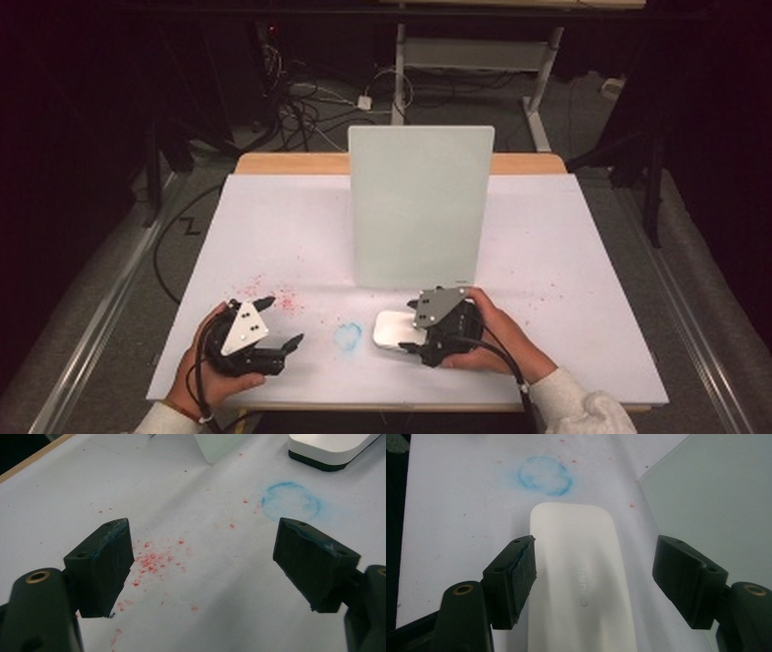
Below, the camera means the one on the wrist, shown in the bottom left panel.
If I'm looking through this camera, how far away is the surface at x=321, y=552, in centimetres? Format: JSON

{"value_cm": 7.3}

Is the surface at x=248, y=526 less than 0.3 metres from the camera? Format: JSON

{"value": true}

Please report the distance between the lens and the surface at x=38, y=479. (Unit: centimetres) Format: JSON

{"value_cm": 30.0}

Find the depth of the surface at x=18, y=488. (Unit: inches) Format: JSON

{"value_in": 11.8}

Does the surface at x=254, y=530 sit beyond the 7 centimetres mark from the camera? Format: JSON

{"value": true}

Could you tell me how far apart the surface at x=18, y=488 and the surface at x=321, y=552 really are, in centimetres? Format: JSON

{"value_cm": 39.8}

